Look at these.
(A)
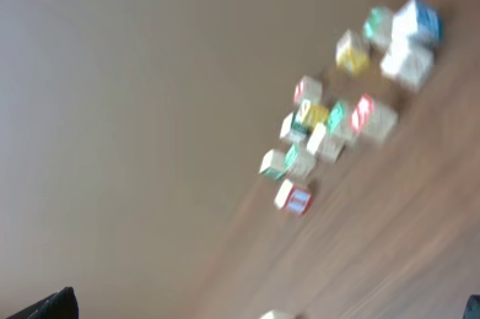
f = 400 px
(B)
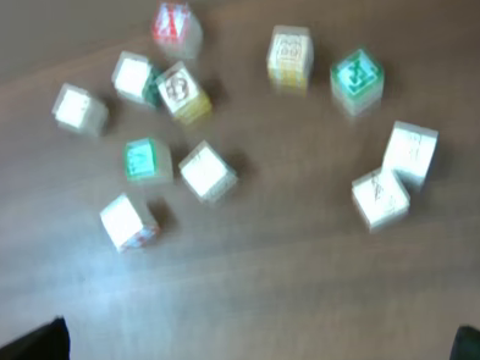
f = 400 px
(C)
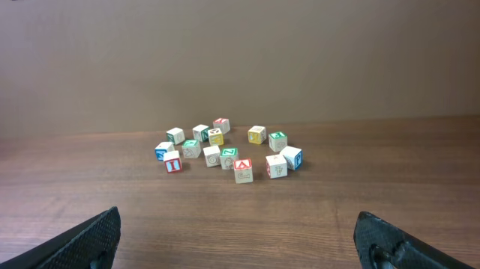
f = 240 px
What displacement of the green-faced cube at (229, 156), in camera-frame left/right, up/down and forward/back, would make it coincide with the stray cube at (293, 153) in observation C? Right: 11.5 centimeters, up: 0.6 centimeters, back: 2.1 centimeters.
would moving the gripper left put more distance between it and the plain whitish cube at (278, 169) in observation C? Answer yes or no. Yes.
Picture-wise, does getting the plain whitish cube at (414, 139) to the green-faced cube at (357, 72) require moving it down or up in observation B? Up.
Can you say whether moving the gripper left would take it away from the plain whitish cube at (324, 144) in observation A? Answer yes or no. Yes.
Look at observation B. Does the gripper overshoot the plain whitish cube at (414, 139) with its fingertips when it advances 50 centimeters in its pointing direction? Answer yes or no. Yes.
